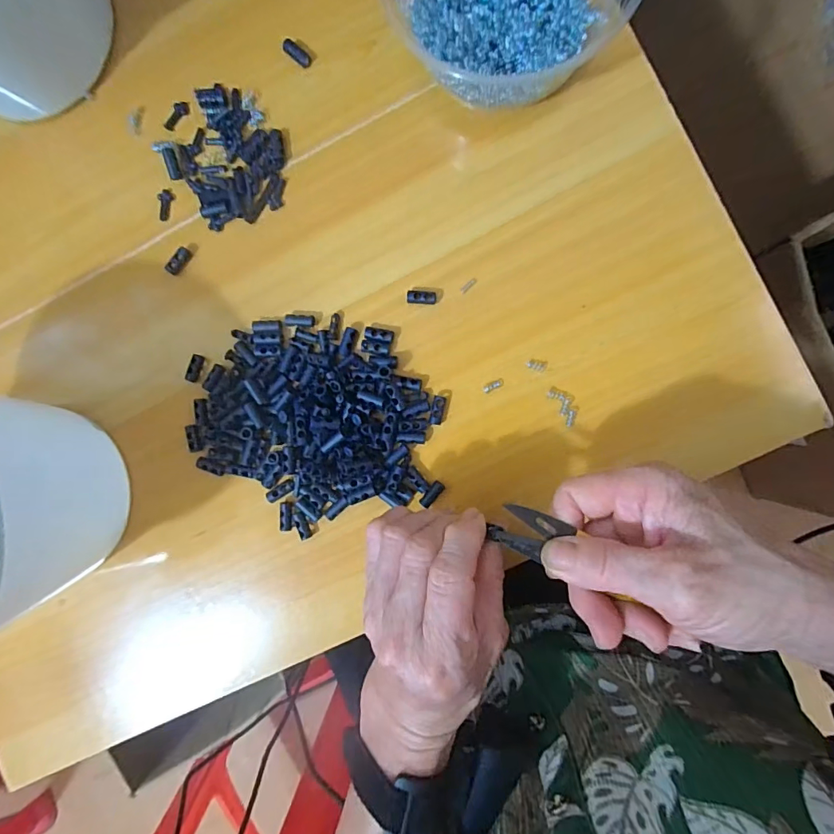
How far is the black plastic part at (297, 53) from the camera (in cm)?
30.2
